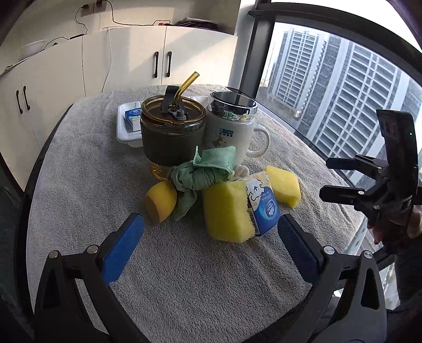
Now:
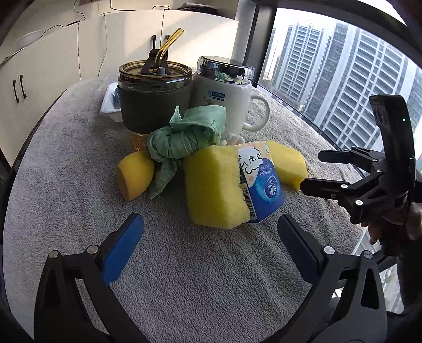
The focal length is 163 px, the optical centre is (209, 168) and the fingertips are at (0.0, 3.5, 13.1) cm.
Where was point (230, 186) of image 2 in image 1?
[240, 211]
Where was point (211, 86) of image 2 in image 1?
[222, 124]
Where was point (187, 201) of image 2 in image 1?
[205, 222]
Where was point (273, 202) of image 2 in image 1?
[272, 220]
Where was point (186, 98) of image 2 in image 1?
[200, 135]
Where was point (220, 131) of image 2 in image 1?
[232, 169]
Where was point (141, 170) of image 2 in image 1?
[168, 198]
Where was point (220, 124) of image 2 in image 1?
[232, 164]
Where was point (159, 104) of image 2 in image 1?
[180, 144]
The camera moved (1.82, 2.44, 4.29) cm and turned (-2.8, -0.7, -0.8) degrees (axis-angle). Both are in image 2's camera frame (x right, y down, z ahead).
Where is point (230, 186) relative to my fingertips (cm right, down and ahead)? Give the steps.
Match in image 1: (240, 211)
Lens distortion: too large to triangulate
Estimated depth ≈ 12.5 cm
Right of the camera = (x - centre x) * depth / focal length = (230 - 209) * 12.5 / 163 = 1.6 cm
Down from the camera = (y - centre y) * depth / focal length = (186 - 168) * 12.5 / 163 = 1.4 cm
From the fingertips = (right, down, depth) - fingertips = (1.6, 1.4, 12.5) - (0.0, 3.5, 13.1) = (1.6, -2.1, -0.6) cm
Between the fingers? no
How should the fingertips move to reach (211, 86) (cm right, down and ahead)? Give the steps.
Match in image 1: (222, 124)
Lens distortion: too large to triangulate
Estimated depth ≈ 17.4 cm
Right of the camera ≈ 0.3 cm
Down from the camera ≈ -9.6 cm
From the fingertips = (right, down, depth) - fingertips = (0.3, -9.6, 17.4) - (0.0, 3.5, 13.1) = (0.3, -13.1, 4.3) cm
Between the fingers? no
